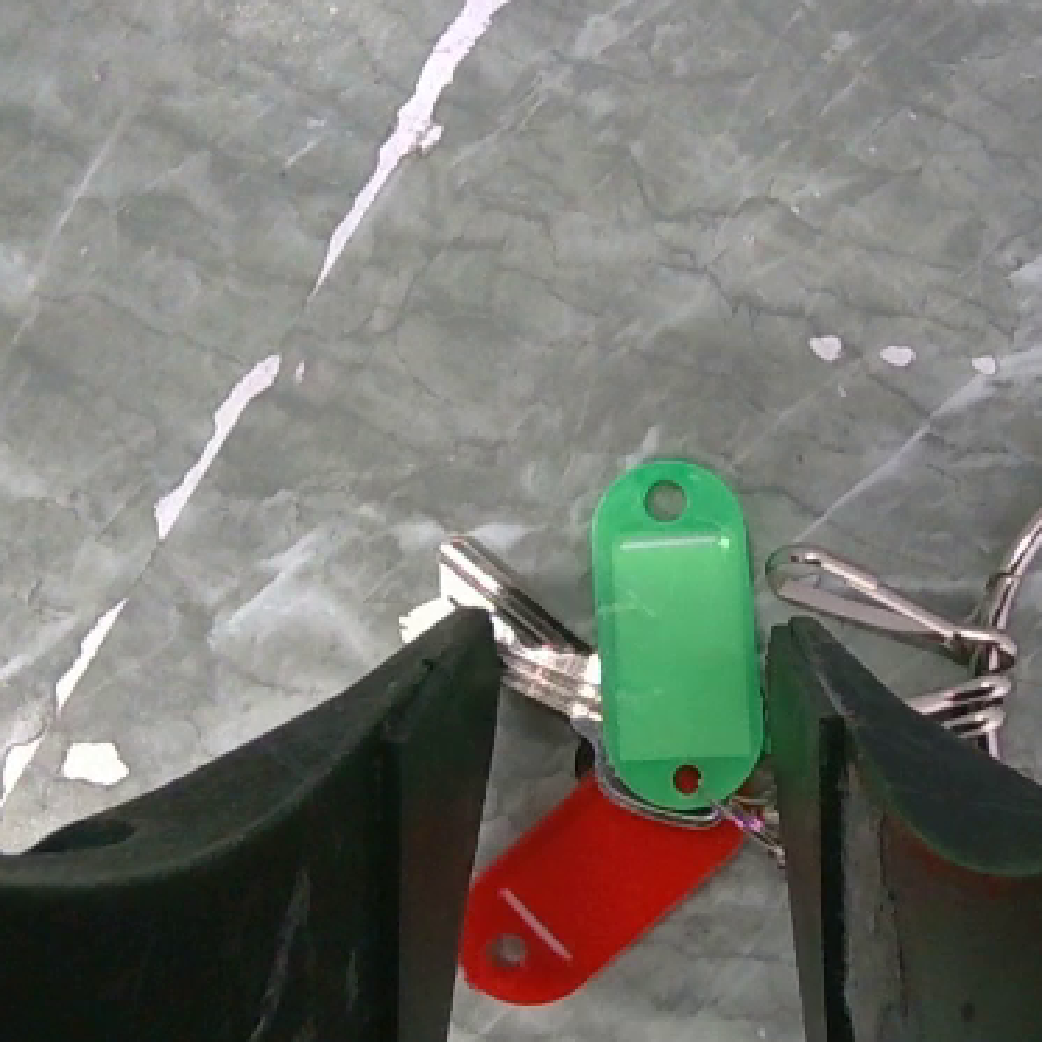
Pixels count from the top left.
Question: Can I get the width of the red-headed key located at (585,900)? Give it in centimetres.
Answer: 2.2 cm.

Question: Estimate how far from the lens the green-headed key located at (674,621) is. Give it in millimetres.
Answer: 147 mm.

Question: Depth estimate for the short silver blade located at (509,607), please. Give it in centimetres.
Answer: 15.8 cm.

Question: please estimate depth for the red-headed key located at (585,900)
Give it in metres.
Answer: 0.156 m.

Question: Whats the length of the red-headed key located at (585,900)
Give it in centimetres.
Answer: 3.5 cm.

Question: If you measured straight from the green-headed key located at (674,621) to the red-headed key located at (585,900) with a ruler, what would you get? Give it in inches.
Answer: 1.7 in.

